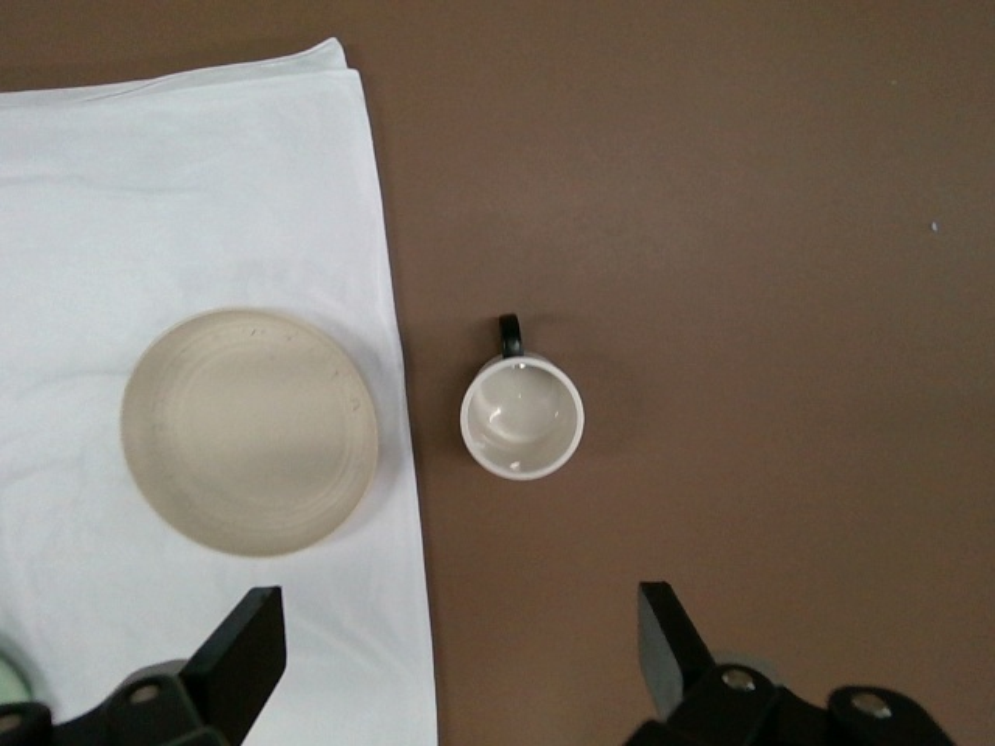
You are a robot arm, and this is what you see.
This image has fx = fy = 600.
Which way, left or right, is the correct direction to pan the camera to centre the plate @ (x=251, y=418)?
=> Left
Ignoring the half of the frame that the plate @ (x=251, y=418) is in, which half remains to look at, right or left?
=> Right
